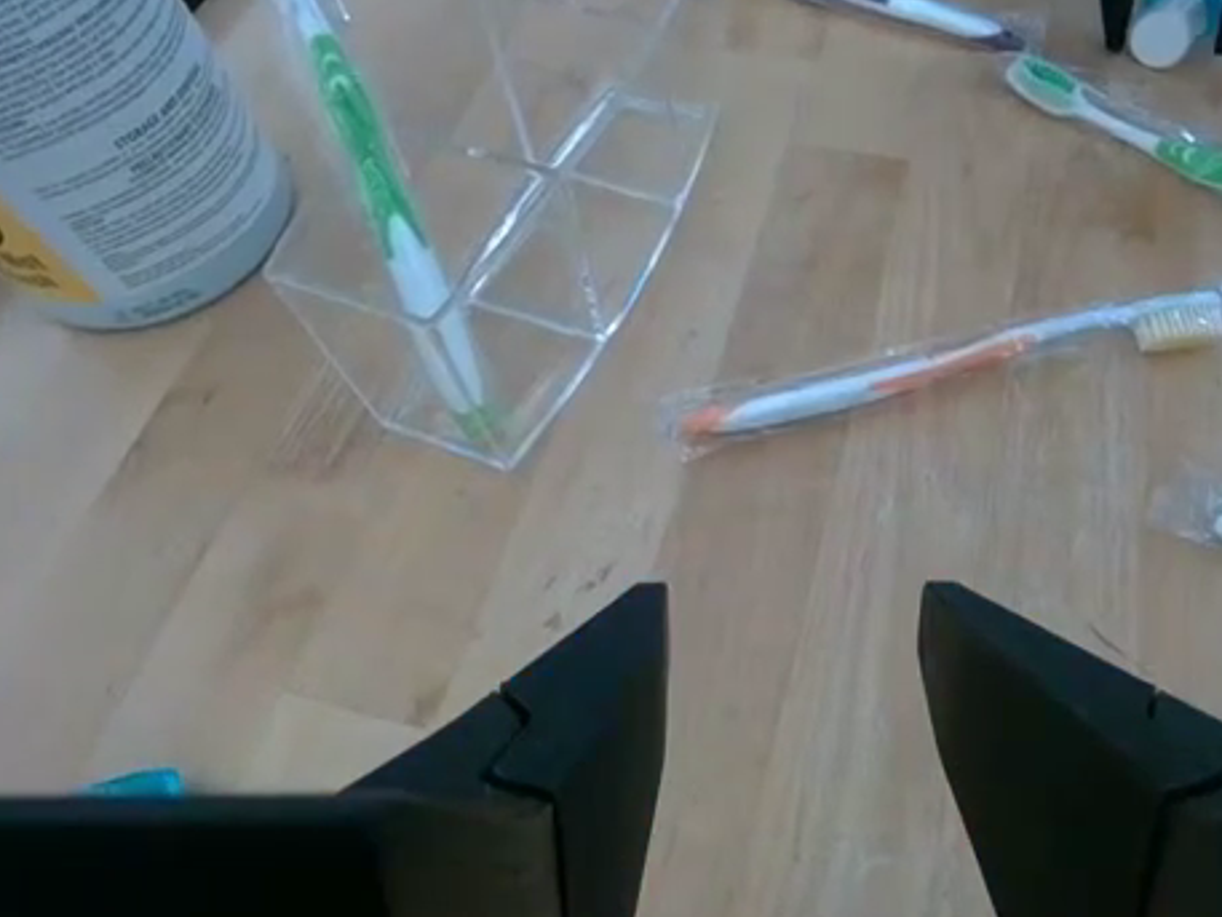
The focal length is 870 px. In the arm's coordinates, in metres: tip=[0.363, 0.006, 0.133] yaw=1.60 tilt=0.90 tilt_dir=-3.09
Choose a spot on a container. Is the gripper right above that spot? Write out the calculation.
Container: at (52, 116)
Going straight down, the gripper lands at: (766, 808)
Gap right in the image ≈ -0.200 m
Gap up in the image ≈ 0.173 m
Image right, in the arm's axes = (cos(yaw), sin(yaw)) = (cos(1.60), sin(1.60)) = (-0.029, 1.000)
Image up, in the arm's axes = (-sin(yaw), cos(yaw)) = (-1.000, -0.029)
Move = gap right × image right + gap up × image up = -0.200 × (-0.029, 1.000) + 0.173 × (-1.000, -0.029) = (-0.167, -0.205) m
Goal = tip + move = (0.363, 0.006) + (-0.167, -0.205) = (0.196, -0.199) m
Distance to move = √((-0.167)² + (-0.205)²) = 0.264 m
Lined up (within 0.02 m)? 0.264 ≥ 0.02, so no
